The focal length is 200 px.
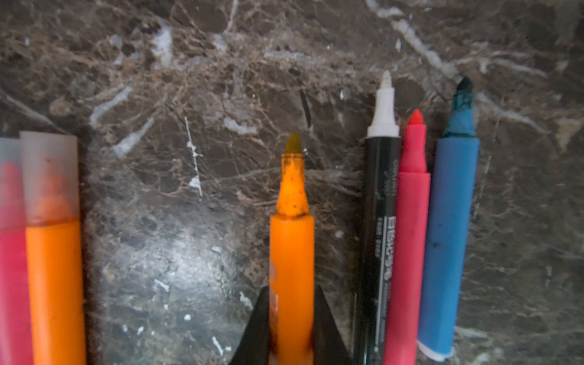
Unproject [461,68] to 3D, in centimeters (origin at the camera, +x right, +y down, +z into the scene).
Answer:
(8.2, -5.0, 9.7)

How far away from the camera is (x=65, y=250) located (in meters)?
0.088

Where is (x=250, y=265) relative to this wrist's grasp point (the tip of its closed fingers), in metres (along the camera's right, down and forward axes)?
(-0.021, -0.012, 0.007)

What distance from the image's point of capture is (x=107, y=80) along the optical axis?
0.091 meters

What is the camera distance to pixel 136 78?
0.300 feet

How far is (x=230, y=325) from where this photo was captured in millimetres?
104

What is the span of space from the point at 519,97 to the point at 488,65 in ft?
0.072

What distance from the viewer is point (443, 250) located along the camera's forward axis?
0.303 feet

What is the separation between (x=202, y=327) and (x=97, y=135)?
0.326 ft

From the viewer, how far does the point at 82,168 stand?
0.309ft

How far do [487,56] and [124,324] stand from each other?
21.5 cm

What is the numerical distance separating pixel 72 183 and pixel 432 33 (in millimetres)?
175

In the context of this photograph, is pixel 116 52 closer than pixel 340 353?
No

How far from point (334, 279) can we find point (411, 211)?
0.048 metres

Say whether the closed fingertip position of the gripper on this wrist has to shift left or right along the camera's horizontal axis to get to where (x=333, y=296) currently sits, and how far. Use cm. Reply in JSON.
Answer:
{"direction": "right", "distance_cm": 2.1}

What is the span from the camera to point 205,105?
94mm

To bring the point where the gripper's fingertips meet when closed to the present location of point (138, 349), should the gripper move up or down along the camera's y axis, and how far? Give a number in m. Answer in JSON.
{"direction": "down", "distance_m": 0.029}

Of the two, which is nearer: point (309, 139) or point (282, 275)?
point (282, 275)

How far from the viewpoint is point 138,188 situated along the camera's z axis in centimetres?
9.6

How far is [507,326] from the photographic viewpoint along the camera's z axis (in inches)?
4.39

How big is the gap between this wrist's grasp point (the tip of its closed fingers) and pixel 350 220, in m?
0.044

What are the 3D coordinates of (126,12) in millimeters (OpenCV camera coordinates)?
(-72, -69, 89)

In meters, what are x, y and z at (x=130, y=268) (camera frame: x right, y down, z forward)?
(-0.078, 0.039, 0.099)

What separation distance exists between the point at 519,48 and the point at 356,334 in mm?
149
